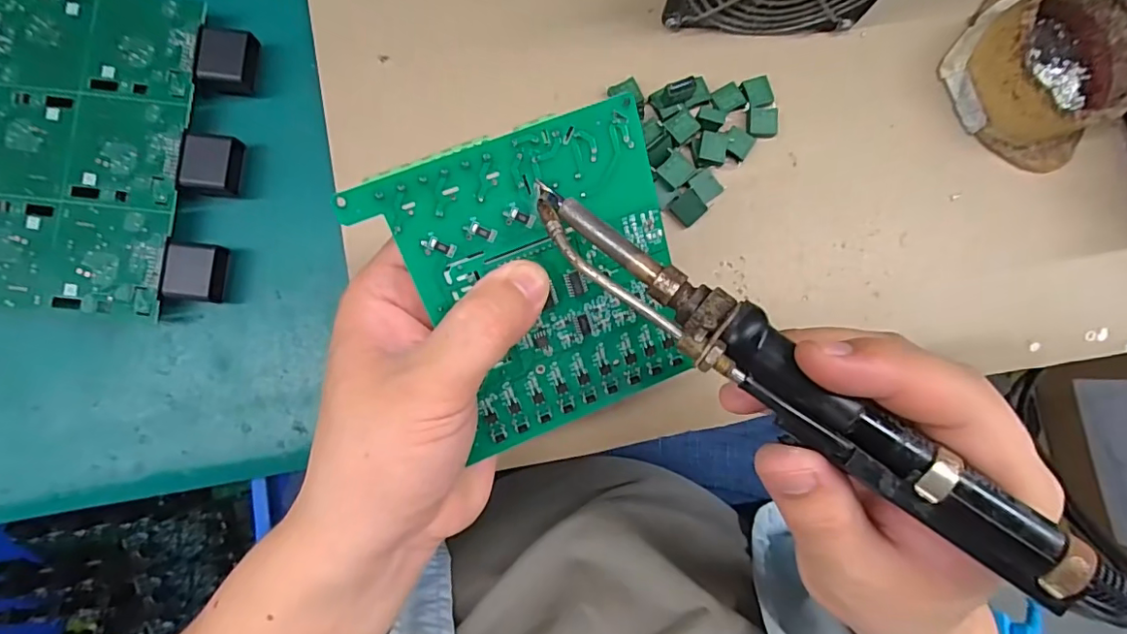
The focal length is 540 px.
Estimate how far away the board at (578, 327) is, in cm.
20.8
